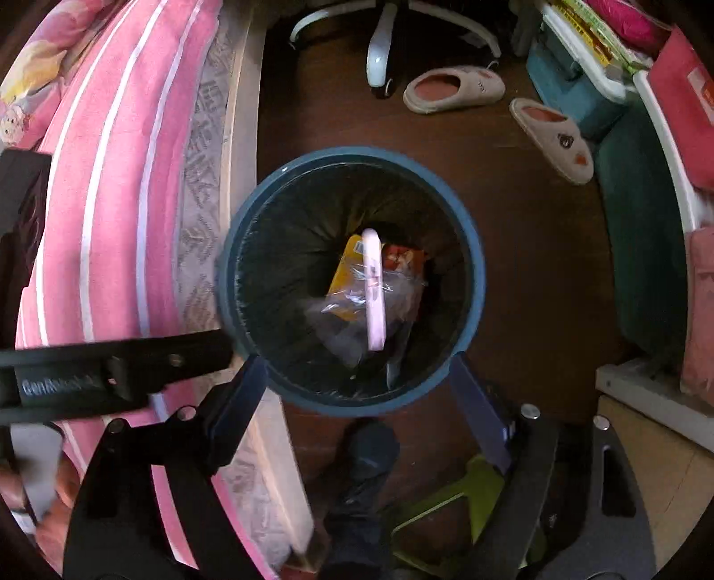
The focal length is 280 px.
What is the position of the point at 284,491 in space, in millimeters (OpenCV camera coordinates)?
(-114, 318, 332)

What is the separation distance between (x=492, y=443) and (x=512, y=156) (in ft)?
2.032

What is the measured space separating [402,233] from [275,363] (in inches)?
10.80

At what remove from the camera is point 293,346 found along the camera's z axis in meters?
0.341

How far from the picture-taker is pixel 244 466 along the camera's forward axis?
0.890 feet

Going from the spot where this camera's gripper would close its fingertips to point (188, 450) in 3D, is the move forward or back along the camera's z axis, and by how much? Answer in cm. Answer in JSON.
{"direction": "back", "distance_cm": 6.8}

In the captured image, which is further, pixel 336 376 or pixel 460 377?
pixel 336 376

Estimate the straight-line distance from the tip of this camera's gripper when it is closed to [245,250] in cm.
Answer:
21.0

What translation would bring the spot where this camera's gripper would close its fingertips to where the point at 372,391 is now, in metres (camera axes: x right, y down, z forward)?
(0.014, 0.074, 0.149)

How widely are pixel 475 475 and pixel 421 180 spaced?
0.577 m

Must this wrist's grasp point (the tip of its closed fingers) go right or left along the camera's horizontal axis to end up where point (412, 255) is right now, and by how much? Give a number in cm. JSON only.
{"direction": "right", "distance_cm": 8.5}

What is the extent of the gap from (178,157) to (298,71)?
1.895 feet

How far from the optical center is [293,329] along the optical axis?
37.1 centimetres

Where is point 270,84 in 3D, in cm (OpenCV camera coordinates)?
(-24.8, -57.3, 59.9)

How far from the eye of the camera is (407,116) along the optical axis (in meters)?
0.536

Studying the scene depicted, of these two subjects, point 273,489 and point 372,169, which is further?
point 273,489

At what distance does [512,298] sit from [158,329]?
57.4cm

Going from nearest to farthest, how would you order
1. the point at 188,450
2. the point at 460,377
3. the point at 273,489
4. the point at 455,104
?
the point at 188,450
the point at 460,377
the point at 273,489
the point at 455,104

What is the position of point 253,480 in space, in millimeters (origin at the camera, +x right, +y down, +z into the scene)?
(-136, 254, 277)

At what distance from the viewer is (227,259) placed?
261mm

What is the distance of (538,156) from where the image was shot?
48.2 cm

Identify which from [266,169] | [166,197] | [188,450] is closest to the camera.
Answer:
[188,450]

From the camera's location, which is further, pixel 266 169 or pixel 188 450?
pixel 266 169

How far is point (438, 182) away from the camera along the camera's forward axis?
9.40 inches

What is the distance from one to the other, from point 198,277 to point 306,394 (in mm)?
173

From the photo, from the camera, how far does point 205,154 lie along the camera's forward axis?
0.285m

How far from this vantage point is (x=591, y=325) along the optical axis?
1.493 ft
